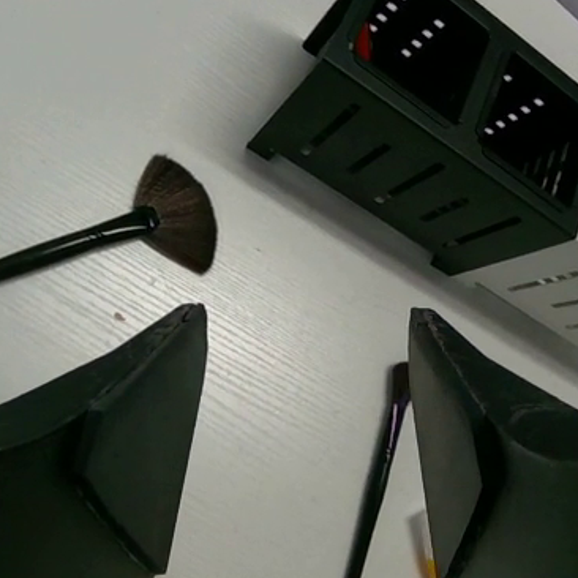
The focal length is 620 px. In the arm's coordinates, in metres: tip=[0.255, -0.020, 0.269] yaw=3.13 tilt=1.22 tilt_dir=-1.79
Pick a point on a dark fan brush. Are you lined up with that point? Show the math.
Dark fan brush: at (172, 212)
Going straight down, the gripper lands at: (119, 383)
Gap right in the image ≈ 0.023 m
Gap up in the image ≈ 0.108 m
Image right, in the arm's axes = (cos(yaw), sin(yaw)) = (cos(3.13), sin(3.13)) = (-1.000, 0.012)
Image up, in the arm's axes = (-sin(yaw), cos(yaw)) = (-0.012, -1.000)
Move = gap right × image right + gap up × image up = 0.023 × (-1.000, 0.012) + 0.108 × (-0.012, -1.000) = (-0.024, -0.108) m
New position = tip + move = (0.255, -0.020) + (-0.024, -0.108) = (0.231, -0.128) m
Distance to move = √((-0.024)² + (-0.108)²) = 0.111 m
Lined up (within 0.02 m)? 0.111 ≥ 0.02, so no
